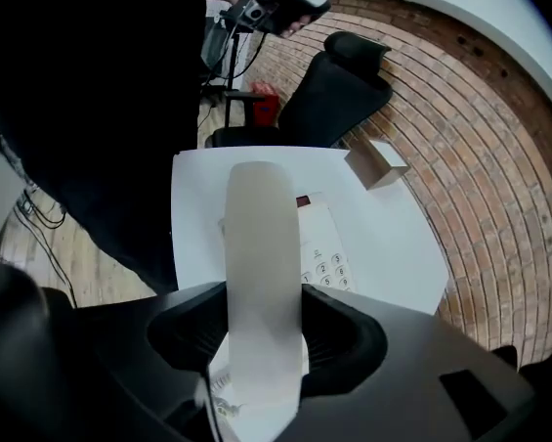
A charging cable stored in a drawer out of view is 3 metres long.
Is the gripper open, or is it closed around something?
The gripper is closed around a long white object.
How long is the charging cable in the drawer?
3 metres
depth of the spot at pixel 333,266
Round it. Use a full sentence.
Judging by eye, the spot at pixel 333,266 is 0.21 m from the camera.
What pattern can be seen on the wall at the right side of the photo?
The wall has a brick pattern with pale lines between the bricks.
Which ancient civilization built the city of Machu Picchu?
The Inca civilization built Machu Picchu.
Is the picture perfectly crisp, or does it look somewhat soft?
The picture looks somewhat soft and blurry.
